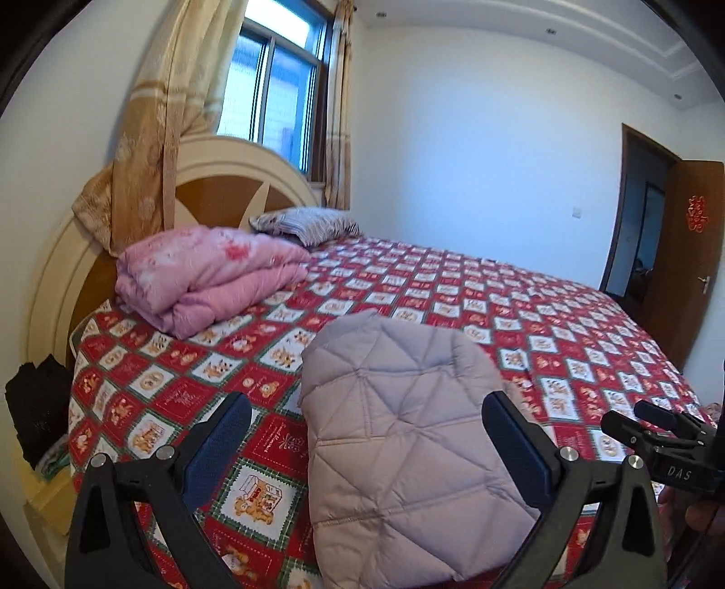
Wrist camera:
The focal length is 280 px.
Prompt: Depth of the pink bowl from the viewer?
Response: not found

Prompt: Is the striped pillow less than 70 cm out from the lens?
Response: nope

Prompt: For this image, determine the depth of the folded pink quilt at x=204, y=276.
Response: 56.2 cm

